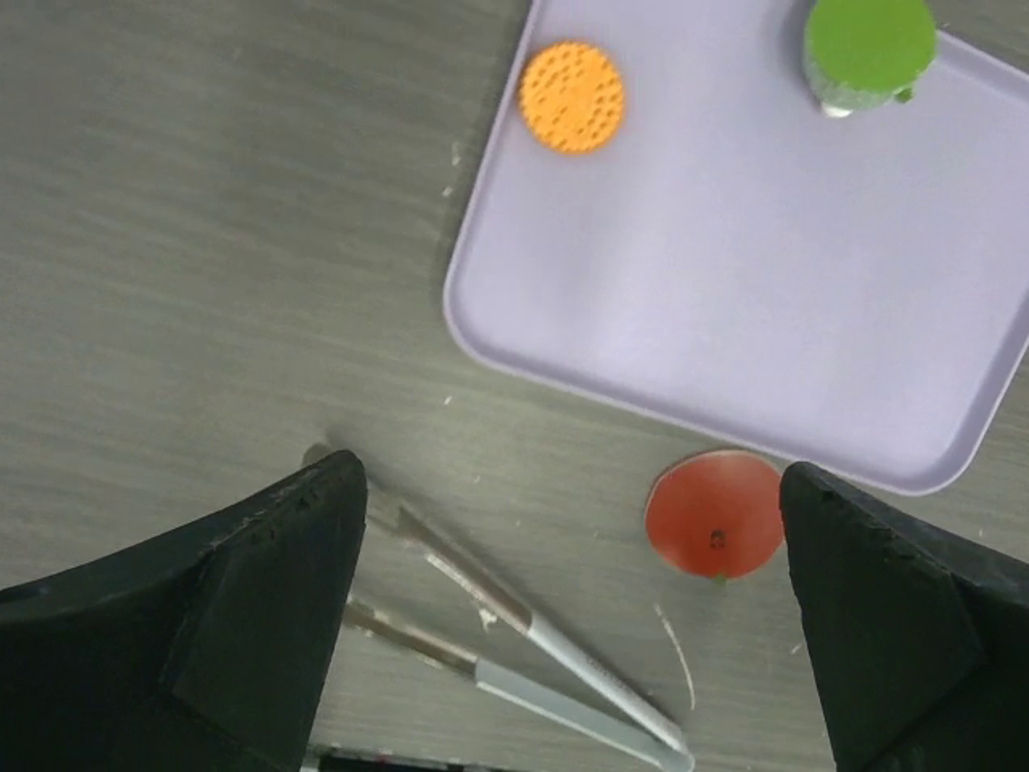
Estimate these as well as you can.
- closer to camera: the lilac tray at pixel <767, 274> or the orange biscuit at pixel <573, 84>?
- The orange biscuit
